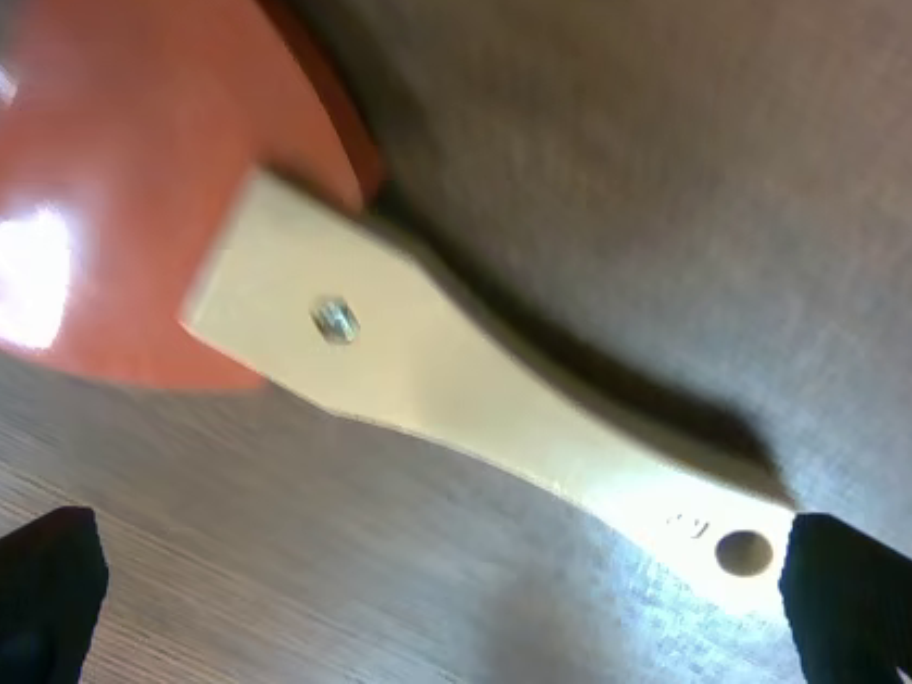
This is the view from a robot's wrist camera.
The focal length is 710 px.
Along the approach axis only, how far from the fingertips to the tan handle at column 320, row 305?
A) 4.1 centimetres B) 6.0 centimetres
A

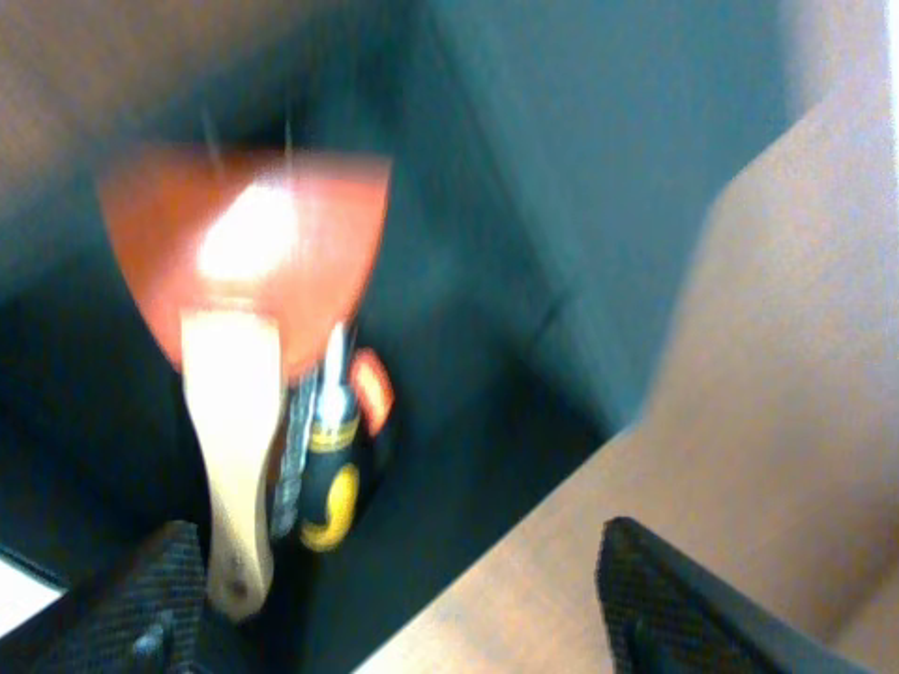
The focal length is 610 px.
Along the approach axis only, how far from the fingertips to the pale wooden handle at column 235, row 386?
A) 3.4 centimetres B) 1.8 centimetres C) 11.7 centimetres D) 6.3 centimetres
C

